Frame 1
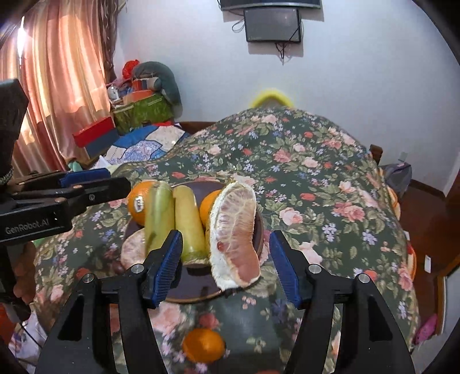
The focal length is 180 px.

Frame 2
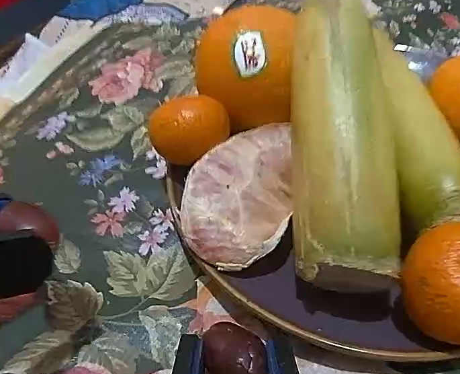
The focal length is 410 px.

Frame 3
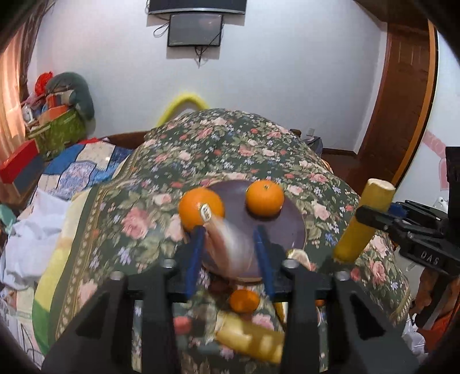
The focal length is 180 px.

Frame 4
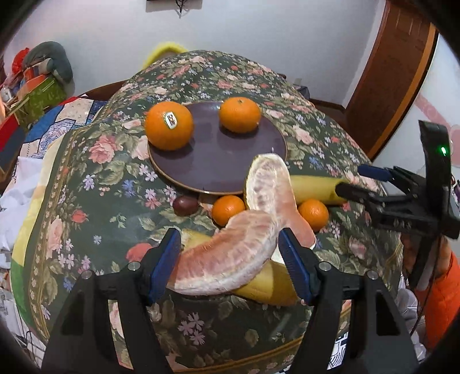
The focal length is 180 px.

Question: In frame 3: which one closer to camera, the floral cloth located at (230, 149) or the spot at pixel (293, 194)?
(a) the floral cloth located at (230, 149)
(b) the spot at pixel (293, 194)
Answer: b

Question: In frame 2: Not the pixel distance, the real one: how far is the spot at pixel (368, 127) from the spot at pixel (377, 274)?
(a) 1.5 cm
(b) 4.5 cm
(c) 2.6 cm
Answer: b

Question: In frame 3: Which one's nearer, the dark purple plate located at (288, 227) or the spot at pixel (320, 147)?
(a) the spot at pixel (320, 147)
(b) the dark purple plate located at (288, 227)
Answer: b

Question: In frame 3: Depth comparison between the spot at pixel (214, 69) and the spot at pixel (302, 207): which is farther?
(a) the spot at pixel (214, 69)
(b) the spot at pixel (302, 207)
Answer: a

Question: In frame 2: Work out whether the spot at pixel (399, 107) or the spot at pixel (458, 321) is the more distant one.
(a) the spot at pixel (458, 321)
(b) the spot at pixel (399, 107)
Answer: b

